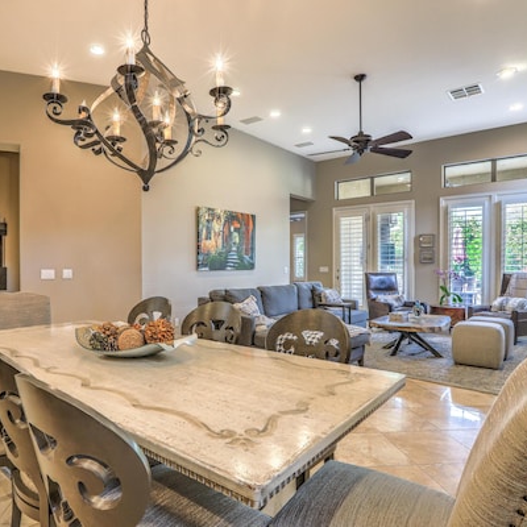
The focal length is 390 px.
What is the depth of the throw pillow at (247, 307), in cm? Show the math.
Edges: (233, 306), (258, 306)
True size ≈ 31.0 cm
Size in pixels = 258 − 233 = 25 px
Depth = focal length × true size ÷ size in pixels = 390 × 31.0 ÷ 25 = 483.6 cm
